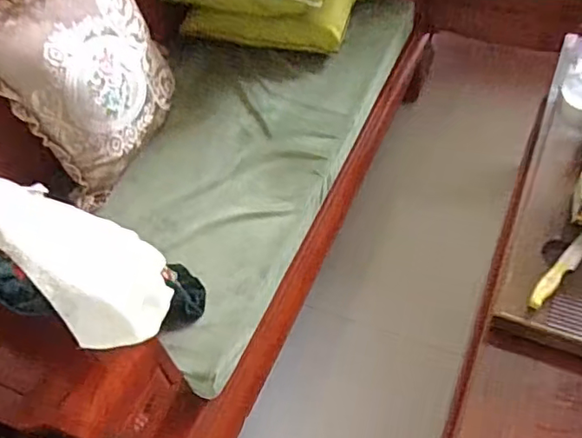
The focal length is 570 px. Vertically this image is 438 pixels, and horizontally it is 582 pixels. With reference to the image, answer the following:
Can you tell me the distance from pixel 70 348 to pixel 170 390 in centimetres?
20.6

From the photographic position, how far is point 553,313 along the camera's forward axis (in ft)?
3.293

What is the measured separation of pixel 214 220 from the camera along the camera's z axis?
1.289 meters

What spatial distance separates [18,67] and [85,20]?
0.184 m

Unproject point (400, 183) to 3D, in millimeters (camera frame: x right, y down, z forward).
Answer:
(394, -119, 2066)

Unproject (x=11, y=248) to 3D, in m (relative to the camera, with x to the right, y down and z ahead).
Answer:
(-0.373, 0.042, 0.778)

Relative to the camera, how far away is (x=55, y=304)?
81.4 cm

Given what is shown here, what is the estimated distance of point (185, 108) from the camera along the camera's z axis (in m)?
1.493

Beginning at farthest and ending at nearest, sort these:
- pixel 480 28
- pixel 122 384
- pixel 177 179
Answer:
pixel 480 28, pixel 177 179, pixel 122 384

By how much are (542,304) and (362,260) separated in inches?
39.81

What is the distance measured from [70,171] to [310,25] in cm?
71.0

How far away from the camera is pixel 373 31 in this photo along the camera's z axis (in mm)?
1601

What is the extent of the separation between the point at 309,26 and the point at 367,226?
745 millimetres

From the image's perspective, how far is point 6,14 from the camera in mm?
1131

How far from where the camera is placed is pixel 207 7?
1560 millimetres

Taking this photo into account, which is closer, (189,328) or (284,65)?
(189,328)

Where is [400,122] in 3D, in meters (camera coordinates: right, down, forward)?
(0.397, -0.338, 2.100)

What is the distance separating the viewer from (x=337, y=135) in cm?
135.9

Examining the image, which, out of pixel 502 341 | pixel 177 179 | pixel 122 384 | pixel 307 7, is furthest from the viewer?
pixel 307 7

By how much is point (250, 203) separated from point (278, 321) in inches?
10.81

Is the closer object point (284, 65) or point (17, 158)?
point (17, 158)

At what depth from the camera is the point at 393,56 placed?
155.1cm

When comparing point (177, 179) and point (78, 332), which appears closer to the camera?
point (78, 332)
